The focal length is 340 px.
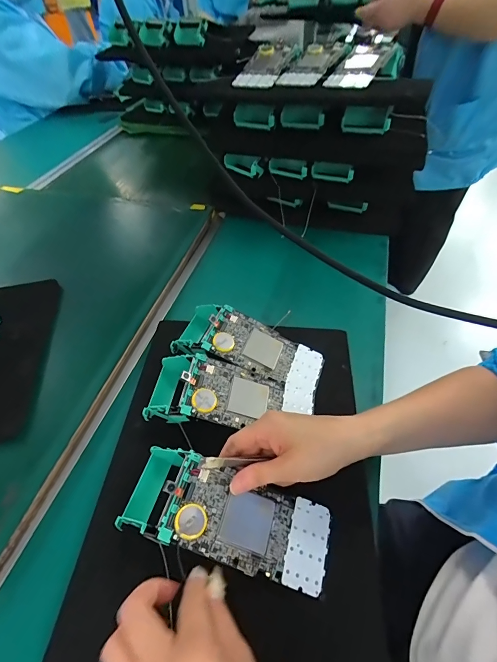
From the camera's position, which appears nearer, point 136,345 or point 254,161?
point 136,345

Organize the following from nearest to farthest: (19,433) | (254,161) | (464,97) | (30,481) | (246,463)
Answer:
(246,463)
(30,481)
(19,433)
(254,161)
(464,97)

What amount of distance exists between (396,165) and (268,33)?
1165mm

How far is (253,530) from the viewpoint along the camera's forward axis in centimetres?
27.5

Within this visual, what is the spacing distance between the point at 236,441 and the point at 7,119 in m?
1.47

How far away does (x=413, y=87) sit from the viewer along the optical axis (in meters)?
0.63

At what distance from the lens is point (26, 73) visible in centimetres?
105.7

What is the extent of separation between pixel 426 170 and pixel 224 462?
3.667ft

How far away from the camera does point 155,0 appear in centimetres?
161.1

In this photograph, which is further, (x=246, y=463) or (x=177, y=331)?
(x=177, y=331)

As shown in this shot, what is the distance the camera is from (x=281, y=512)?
292 mm

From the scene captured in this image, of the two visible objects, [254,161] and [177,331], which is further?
[254,161]

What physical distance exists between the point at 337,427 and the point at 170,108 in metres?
1.00

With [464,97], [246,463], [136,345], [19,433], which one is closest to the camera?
[246,463]

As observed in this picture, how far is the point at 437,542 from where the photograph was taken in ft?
1.26

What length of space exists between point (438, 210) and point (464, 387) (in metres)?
1.12

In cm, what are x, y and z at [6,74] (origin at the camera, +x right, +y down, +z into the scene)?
(-74.1, -78.9, 104.9)

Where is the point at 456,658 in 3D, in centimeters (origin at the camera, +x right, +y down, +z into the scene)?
(17.6, 27.8, 29.0)

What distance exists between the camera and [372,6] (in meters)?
0.86

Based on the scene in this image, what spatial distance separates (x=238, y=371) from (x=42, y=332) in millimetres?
278

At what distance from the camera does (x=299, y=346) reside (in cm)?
41.1

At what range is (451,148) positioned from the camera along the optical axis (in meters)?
1.02

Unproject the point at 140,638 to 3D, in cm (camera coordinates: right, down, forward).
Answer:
(-6.5, 18.4, 20.5)
